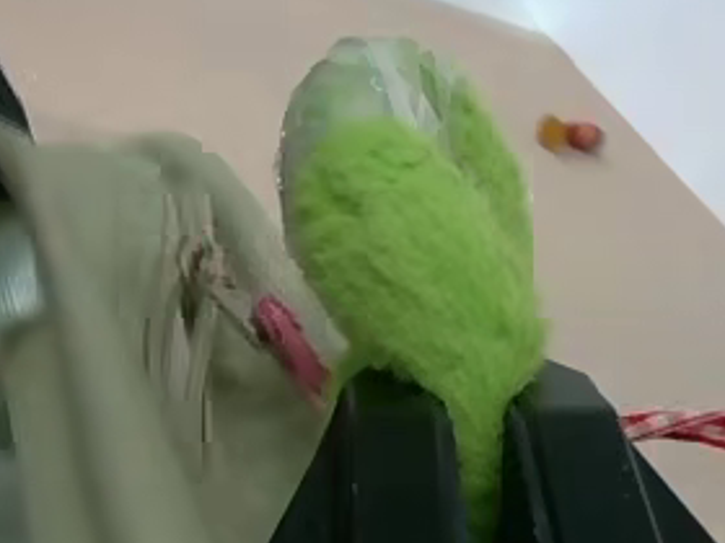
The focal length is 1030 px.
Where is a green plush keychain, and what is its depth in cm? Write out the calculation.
Position in the image: (405, 200)
Edges: (341, 328), (531, 259)
Span in the image = √((531 - 341)² + (328 - 259)²) = 202 px
Actual span ≈ 1.8 cm
Depth = focal length × actual span / span in the image = 1030 × 1.8 / 202 = 9.2 cm
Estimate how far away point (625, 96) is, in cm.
87.2
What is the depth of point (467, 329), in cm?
8.3
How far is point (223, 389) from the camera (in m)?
0.163
